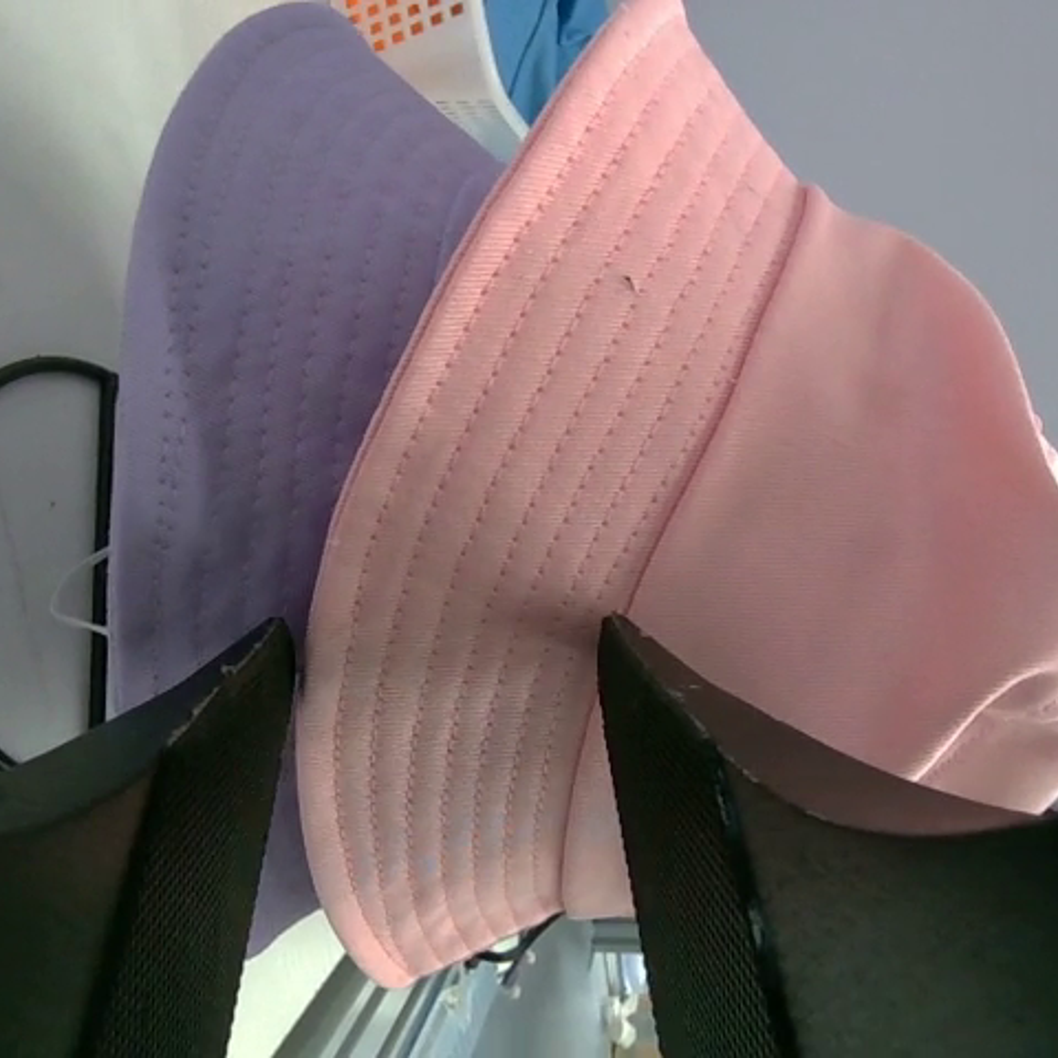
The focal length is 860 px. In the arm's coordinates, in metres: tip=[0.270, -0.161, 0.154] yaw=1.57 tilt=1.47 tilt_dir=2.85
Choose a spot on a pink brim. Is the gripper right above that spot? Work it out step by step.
Pink brim: pixel (490, 574)
Spot straight below the gripper: (442, 638)
Gap right in the picture ≈ -0.015 m (as if seen from straight overhead; perspective puts the point's pixel right of the landing spot)
Gap up in the picture ≈ 0.005 m
Picture right, in the arm's axes = (cos(yaw), sin(yaw)) = (cos(1.57), sin(1.57)) = (0.001, 1.000)
Picture up, in the arm's axes = (-sin(yaw), cos(yaw)) = (-1.000, 0.001)
Move = gap right × picture right + gap up × picture up = -0.015 × (0.001, 1.000) + 0.005 × (-1.000, 0.001) = (-0.005, -0.015) m
Target = tip + move = (0.270, -0.161) + (-0.005, -0.015) = (0.265, -0.176) m
Length of the move = √((-0.005)² + (-0.015)²) = 0.016 m
Lined up (within 0.02 m)? 0.016 < 0.02, so yes
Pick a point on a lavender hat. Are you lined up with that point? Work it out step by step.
Lavender hat: pixel (258, 375)
Spot straight below the gripper: (442, 638)
Gap right in the picture ≈ -0.030 m
Gap up in the picture ≈ 0.040 m
Picture right, in the arm's axes = (cos(yaw), sin(yaw)) = (cos(1.57), sin(1.57)) = (0.001, 1.000)
Picture up, in the arm's axes = (-sin(yaw), cos(yaw)) = (-1.000, 0.001)
Move = gap right × picture right + gap up × picture up = -0.030 × (0.001, 1.000) + 0.040 × (-1.000, 0.001) = (-0.040, -0.030) m
Target = tip + move = (0.270, -0.161) + (-0.040, -0.030) = (0.230, -0.191) m
Length of the move = √((-0.040)² + (-0.030)²) = 0.050 m
Lined up (within 0.02 m)? 0.050 ≥ 0.02, so no
